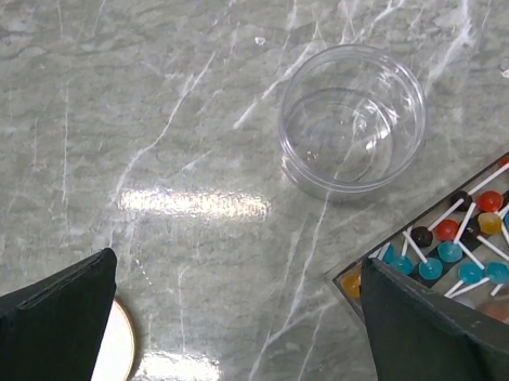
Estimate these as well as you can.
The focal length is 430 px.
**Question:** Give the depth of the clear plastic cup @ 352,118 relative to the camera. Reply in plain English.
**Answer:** Approximately 0.296 m.

